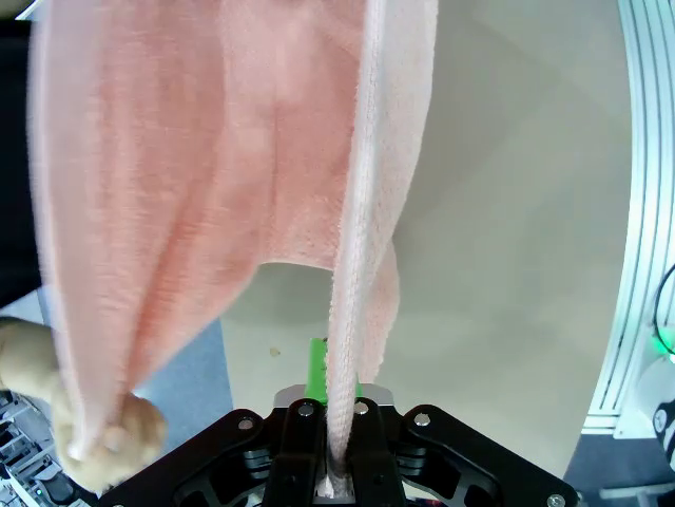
The spot at (164, 377) sits 204.4cm from the camera.
The spot at (164, 377) lies at a distance from the spot at (590, 212) of about 225.3cm.
The distance separating the spot at (399, 376) and the spot at (601, 118) is roughly 44.5cm.
Looking through the camera, the spot at (399, 376) is about 53.6cm away.
The estimated distance from the spot at (634, 447) to the spot at (165, 370) is 251.9cm.
Compared with the spot at (601, 118), the spot at (235, 370) is farther from the lens by 27.9cm.
The spot at (165, 370) lies at roughly 201.8cm from the camera.
From where the picture was taken, the spot at (634, 447) is about 122.7cm away.
